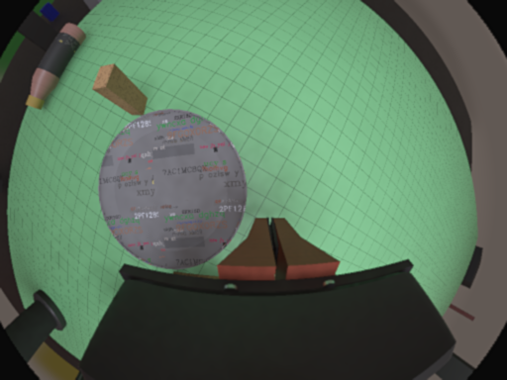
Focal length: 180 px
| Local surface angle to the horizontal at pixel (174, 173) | 0 deg |
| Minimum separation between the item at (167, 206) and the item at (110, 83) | 4 mm |
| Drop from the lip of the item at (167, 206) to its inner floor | 8 mm |
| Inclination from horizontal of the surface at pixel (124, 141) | 26 deg |
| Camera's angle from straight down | 11 deg |
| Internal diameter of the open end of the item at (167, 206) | 144 mm |
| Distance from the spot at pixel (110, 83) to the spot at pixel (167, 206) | 113 mm |
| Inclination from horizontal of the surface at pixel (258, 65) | 0 deg |
